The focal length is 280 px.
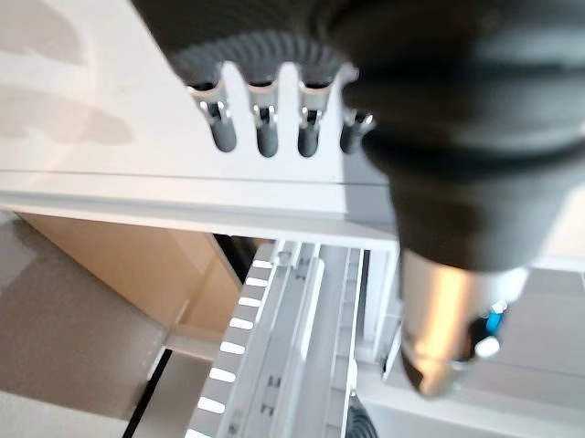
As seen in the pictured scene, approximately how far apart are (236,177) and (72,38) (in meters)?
0.213

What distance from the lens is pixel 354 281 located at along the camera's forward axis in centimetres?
39.9

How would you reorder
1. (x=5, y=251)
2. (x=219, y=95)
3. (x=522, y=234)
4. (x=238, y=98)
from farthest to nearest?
(x=5, y=251)
(x=238, y=98)
(x=219, y=95)
(x=522, y=234)

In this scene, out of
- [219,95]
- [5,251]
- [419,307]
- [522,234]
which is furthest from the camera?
[5,251]

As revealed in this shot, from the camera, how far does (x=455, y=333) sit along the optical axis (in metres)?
0.094

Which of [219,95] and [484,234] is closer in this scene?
[484,234]

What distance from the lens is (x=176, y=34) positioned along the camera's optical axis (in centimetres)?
7.5

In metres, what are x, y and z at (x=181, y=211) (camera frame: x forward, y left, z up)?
(0.407, 0.167, 0.034)

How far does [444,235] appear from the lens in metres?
0.071

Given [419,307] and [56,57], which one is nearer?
[419,307]

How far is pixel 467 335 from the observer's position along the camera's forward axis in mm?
94

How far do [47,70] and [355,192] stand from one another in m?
0.385

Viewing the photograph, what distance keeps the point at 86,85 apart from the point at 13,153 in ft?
0.815

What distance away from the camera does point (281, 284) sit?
0.437 meters

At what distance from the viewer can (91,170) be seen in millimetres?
430

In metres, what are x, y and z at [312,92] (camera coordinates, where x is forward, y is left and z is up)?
(0.141, -0.007, 0.070)

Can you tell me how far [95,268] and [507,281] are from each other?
1025mm

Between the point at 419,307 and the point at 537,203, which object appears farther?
the point at 419,307

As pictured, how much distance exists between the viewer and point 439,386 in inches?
4.67

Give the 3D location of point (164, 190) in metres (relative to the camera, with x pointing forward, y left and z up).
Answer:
(0.407, 0.190, 0.064)

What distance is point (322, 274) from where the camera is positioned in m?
0.432

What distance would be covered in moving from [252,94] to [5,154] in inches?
21.82

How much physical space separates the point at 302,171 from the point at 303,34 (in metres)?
0.263
